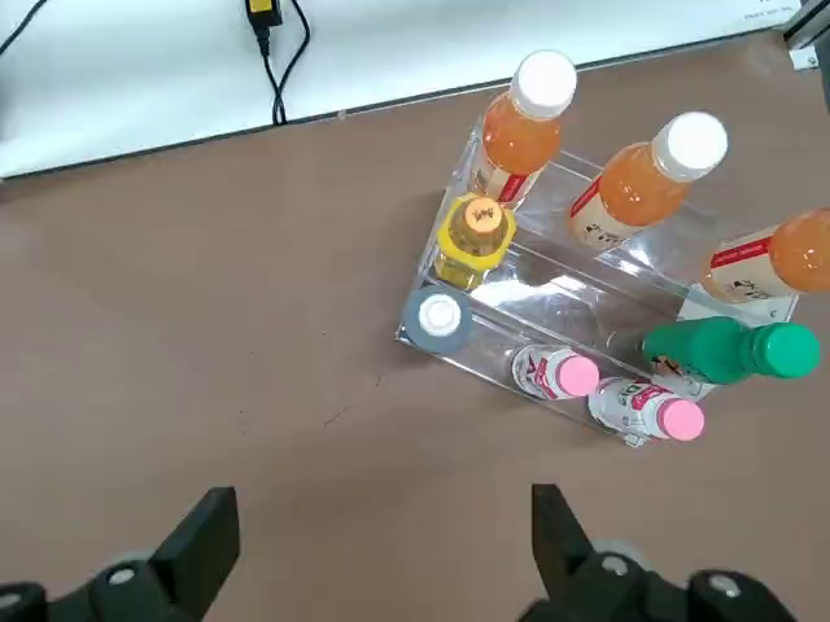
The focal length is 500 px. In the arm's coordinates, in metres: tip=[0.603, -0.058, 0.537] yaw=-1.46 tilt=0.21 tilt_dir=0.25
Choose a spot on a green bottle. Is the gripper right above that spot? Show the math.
Green bottle: at (716, 350)
Going straight down, the gripper lands at: (424, 389)
Error right in the image ≈ 0.272 m
Error up in the image ≈ 0.046 m
Image right, in the arm's axes = (cos(yaw), sin(yaw)) = (cos(-1.46), sin(-1.46)) = (0.111, -0.994)
Image up, in the arm's axes = (-sin(yaw), cos(yaw)) = (0.994, 0.111)
Move = error right × image right + error up × image up = 0.272 × (0.111, -0.994) + 0.046 × (0.994, 0.111) = (0.076, -0.265) m
New position = tip + move = (0.603, -0.058) + (0.076, -0.265) = (0.679, -0.323) m
Distance to move = √(0.076² + (-0.265)²) = 0.276 m
Lined up (within 0.02 m)? 0.276 ≥ 0.02, so no
